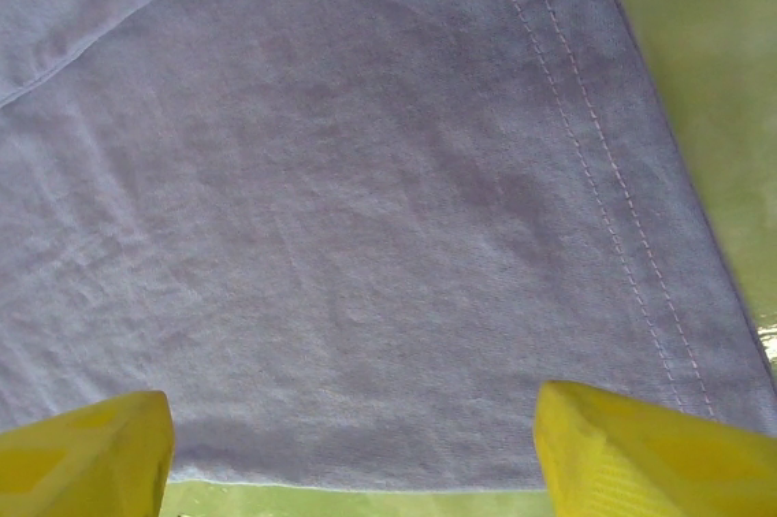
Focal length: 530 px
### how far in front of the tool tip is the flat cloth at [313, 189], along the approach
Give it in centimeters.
about 8.7 cm

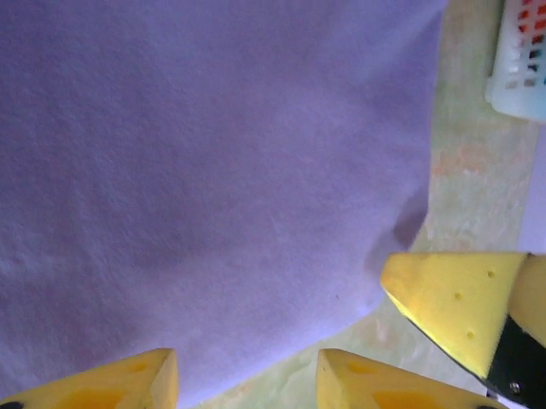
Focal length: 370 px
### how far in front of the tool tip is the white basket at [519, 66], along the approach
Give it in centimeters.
about 25.8 cm

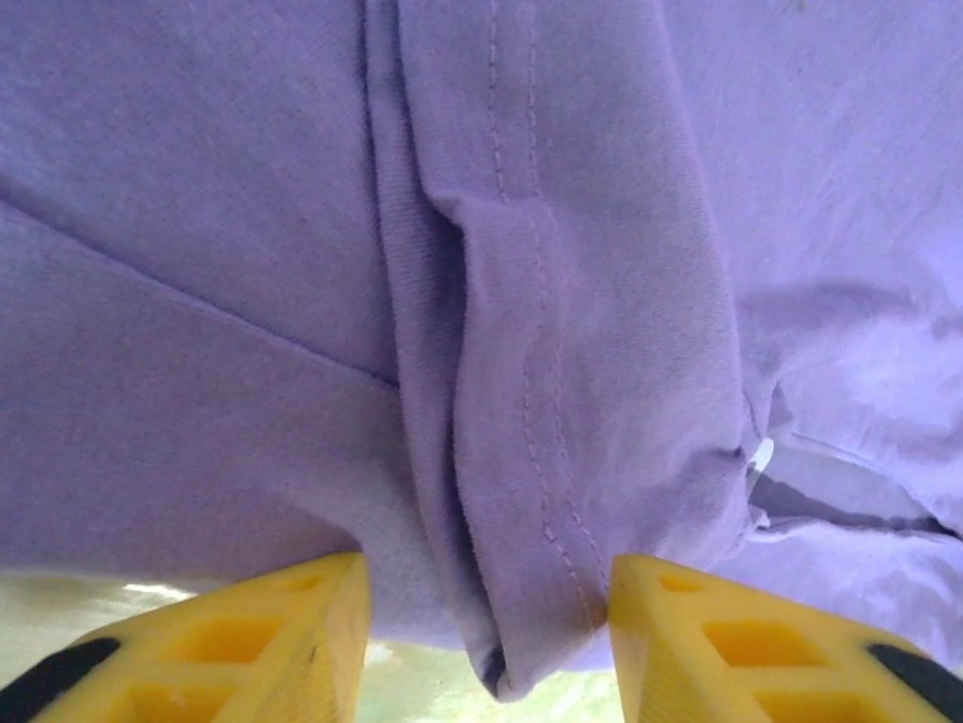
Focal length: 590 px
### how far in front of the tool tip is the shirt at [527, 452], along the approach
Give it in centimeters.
about 1.1 cm

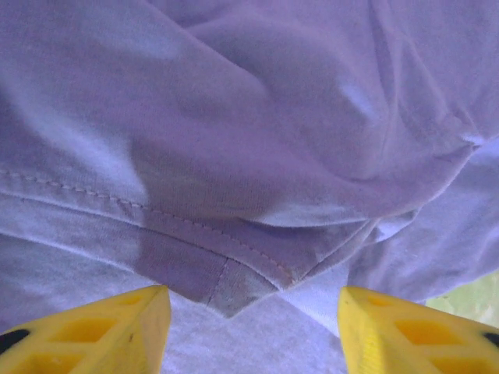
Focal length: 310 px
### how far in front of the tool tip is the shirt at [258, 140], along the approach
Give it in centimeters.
about 2.4 cm

